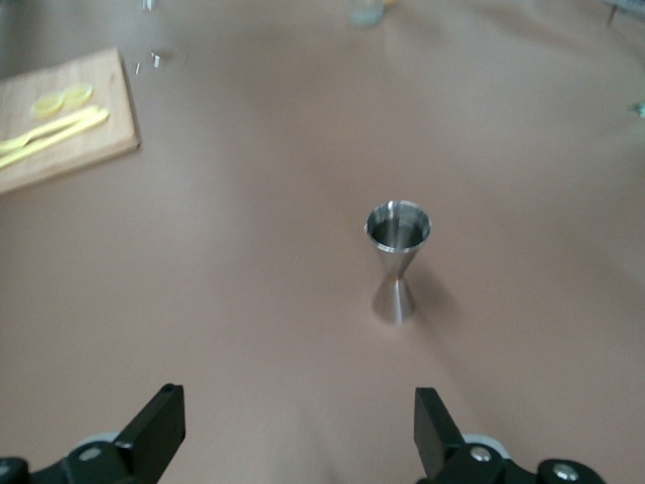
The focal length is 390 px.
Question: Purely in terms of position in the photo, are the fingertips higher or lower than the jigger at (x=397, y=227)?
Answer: lower

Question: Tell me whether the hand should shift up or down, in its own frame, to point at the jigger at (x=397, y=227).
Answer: up

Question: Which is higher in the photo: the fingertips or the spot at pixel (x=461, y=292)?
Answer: the spot at pixel (x=461, y=292)

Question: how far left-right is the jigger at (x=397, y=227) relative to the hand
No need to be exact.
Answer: 70 millimeters right

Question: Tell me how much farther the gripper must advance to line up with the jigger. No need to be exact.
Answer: 168 millimeters

